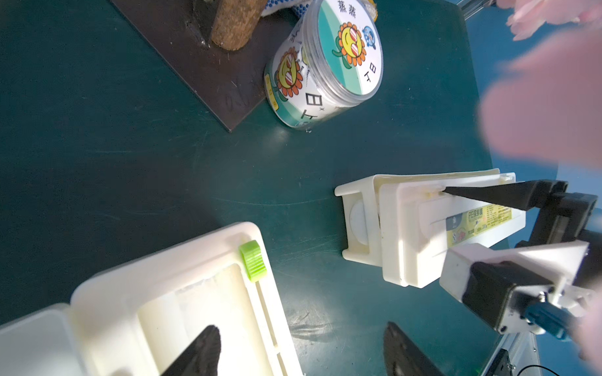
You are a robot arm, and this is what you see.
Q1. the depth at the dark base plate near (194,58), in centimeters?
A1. 20.1 centimeters

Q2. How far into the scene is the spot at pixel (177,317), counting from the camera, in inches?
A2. 4.7 inches

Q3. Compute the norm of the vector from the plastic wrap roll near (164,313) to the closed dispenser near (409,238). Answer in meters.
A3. 0.188 meters

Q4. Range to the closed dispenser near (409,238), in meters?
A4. 0.194 meters

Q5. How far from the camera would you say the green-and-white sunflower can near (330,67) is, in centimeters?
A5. 16.5 centimeters

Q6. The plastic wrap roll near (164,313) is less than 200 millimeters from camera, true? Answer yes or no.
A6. yes

